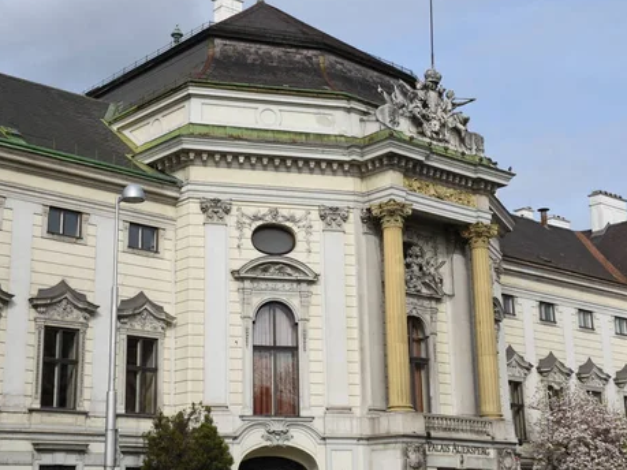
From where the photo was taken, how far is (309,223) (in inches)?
1382

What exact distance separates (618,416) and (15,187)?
27800mm

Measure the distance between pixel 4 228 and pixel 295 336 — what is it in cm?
985

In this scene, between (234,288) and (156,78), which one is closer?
(234,288)

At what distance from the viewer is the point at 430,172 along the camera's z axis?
120 feet

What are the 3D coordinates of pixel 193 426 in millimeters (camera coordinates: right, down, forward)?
(-3501, 5589, 30868)

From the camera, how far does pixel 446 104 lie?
38.2m

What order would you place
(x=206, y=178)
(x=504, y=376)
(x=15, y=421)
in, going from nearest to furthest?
(x=15, y=421), (x=206, y=178), (x=504, y=376)

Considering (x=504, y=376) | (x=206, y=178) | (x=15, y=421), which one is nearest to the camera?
(x=15, y=421)

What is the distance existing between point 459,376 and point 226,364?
8878 mm

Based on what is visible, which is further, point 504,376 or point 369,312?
point 504,376

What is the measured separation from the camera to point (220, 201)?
3434cm

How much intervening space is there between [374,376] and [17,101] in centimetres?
1539

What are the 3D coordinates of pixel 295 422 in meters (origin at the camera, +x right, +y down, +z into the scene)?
(-0.55, 5.84, 33.06)

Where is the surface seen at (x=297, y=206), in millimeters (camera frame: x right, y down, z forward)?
(-544, -929, 35181)

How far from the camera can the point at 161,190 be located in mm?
34299

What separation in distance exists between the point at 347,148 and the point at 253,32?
625cm

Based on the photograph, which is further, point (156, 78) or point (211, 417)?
point (156, 78)

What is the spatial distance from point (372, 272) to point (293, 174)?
421cm

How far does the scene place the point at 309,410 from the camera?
110 ft

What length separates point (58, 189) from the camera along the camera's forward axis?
32041 millimetres

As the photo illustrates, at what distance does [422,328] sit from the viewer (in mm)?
36737

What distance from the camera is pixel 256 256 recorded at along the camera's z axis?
34313mm
